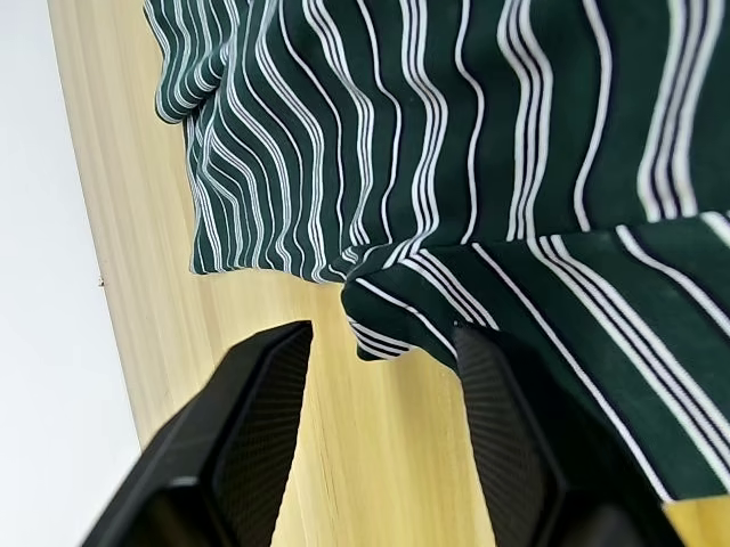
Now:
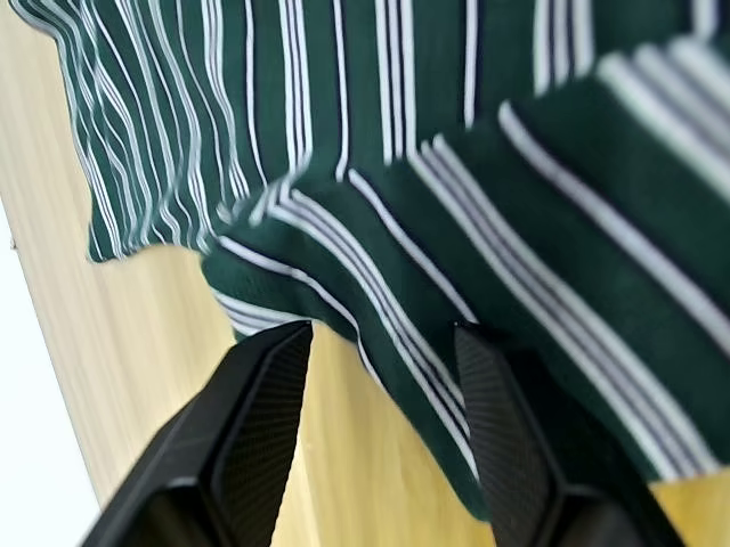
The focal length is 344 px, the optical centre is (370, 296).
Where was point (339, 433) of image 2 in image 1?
hidden
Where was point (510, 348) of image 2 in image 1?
on the gripper
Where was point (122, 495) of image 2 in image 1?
on the gripper
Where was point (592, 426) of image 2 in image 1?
on the gripper
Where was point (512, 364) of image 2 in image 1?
on the gripper
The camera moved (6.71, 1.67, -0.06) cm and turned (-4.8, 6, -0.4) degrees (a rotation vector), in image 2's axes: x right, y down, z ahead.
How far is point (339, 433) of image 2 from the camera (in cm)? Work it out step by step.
Match in image 1: hidden, so can't triangulate
Estimated depth ≈ 14.3 cm
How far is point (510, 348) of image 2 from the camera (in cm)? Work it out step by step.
Match in image 1: it moves with the camera, so can't triangulate
Estimated depth ≈ 7.5 cm
